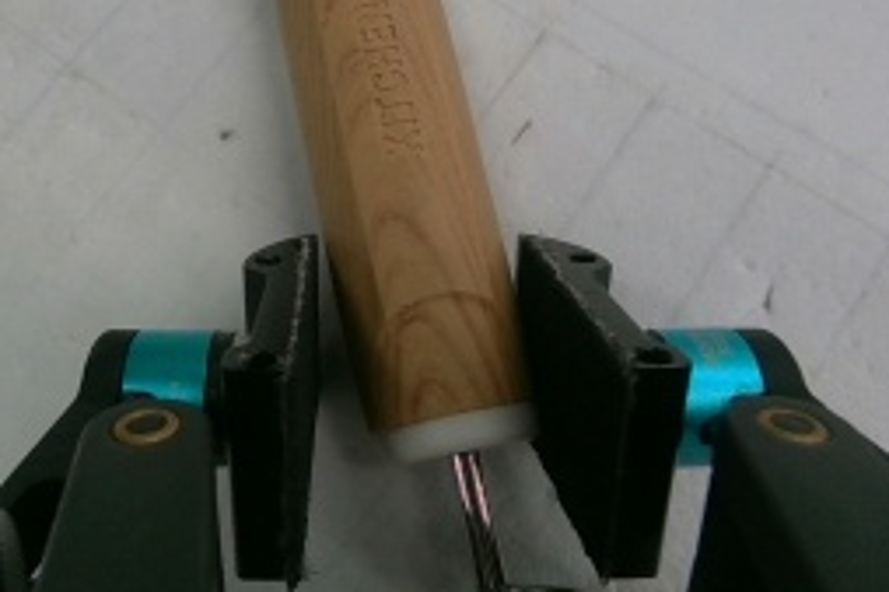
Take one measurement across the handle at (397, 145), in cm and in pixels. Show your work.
Real span: about 2.3 cm
Edge pixels: (312, 164), (469, 129)
Span in pixels = sqrt((469 - 312)^2 + (164 - 129)^2) = 161 px
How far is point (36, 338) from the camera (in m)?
0.109
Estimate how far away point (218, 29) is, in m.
0.120
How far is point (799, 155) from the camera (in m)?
0.110
